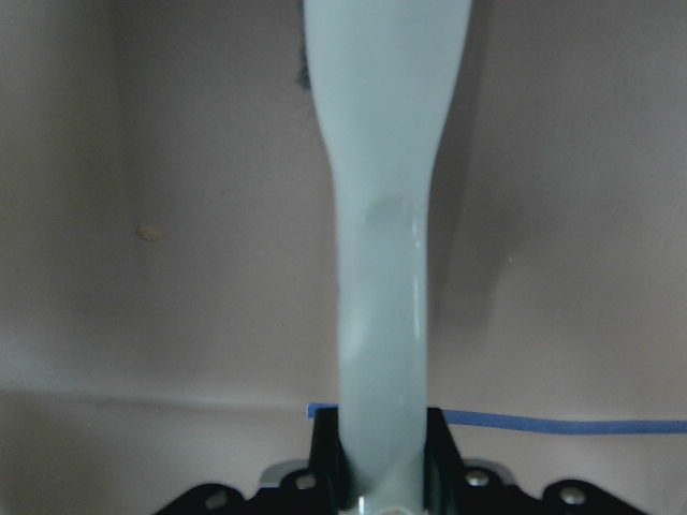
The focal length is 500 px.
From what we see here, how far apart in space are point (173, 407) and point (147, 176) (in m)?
0.123

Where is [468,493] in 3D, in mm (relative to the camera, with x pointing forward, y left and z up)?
(108, -27, -51)

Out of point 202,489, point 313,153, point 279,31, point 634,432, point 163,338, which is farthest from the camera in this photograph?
point 634,432

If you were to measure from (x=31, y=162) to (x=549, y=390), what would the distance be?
255 mm

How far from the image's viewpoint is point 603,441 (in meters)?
0.277

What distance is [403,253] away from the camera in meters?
0.148

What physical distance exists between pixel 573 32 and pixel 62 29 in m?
0.173

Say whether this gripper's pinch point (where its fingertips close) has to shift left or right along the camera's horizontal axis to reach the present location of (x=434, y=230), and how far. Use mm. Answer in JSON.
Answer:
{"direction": "right", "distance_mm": 24}

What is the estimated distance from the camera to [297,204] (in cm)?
19.9

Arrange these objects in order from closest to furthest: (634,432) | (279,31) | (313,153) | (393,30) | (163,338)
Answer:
(393,30)
(279,31)
(313,153)
(163,338)
(634,432)

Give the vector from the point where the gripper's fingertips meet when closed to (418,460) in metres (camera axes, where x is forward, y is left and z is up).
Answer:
(-0.006, -0.010, -0.005)

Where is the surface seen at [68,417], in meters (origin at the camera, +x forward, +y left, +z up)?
(0.253, 0.142, -0.081)

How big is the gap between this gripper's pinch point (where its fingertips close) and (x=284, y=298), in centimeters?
8.3

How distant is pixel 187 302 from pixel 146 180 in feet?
0.188

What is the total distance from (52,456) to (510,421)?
24.7cm

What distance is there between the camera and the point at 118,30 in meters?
0.166

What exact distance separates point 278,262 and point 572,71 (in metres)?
0.134

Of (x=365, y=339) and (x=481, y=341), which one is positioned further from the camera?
(x=481, y=341)

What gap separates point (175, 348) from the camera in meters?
0.233

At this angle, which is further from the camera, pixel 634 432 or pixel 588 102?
pixel 634 432

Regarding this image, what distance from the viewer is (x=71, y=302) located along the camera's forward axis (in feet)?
0.716

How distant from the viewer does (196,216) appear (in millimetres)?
200

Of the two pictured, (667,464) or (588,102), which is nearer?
(588,102)

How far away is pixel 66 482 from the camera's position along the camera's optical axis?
0.278 metres

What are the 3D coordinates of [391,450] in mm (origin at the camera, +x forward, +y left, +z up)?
(153, -14, -59)

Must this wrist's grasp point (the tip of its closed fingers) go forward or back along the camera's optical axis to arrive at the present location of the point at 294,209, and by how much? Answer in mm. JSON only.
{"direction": "forward", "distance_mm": 40}

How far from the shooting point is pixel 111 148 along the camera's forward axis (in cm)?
18.5
